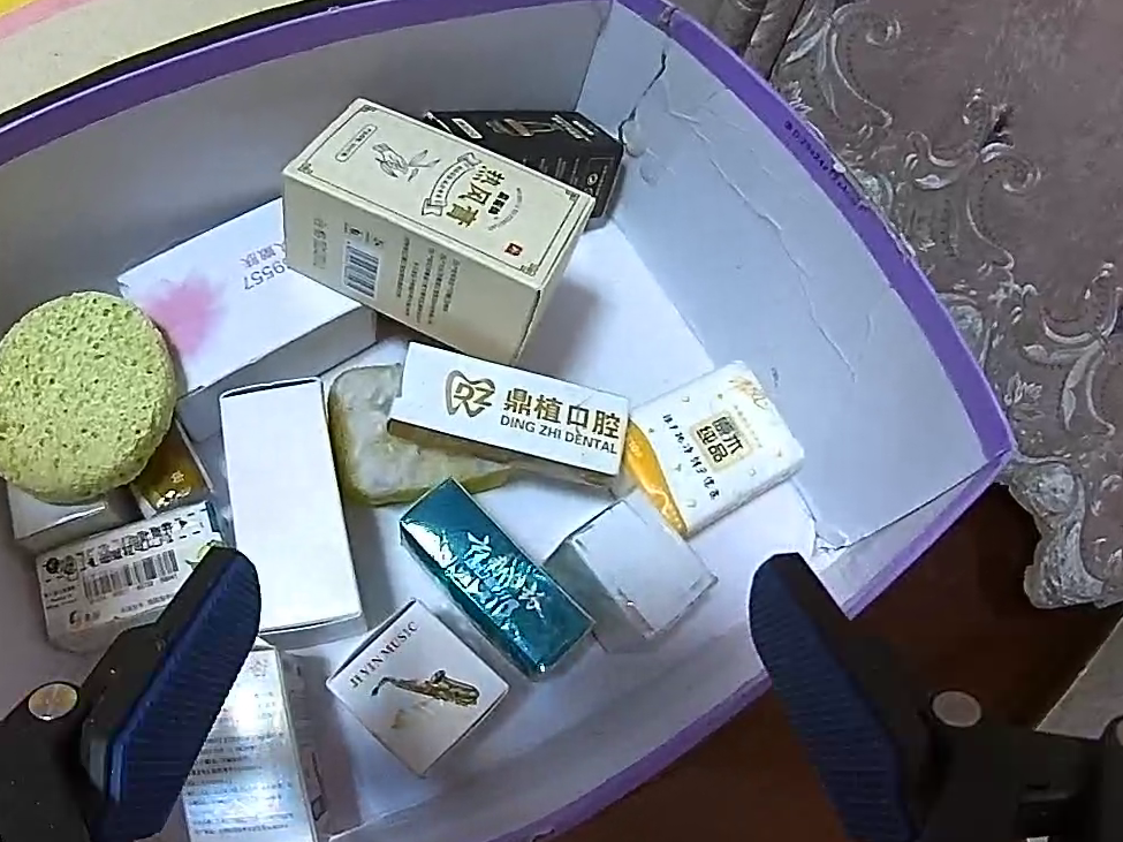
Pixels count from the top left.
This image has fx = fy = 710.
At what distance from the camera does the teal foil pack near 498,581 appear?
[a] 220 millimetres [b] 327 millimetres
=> a
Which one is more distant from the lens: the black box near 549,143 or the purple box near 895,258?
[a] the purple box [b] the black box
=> b
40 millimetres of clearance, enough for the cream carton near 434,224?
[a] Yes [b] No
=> b
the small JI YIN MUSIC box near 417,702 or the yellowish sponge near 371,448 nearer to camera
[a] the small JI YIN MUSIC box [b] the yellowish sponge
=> a
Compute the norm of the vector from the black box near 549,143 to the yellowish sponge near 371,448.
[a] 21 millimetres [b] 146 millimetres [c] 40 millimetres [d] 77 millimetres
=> b
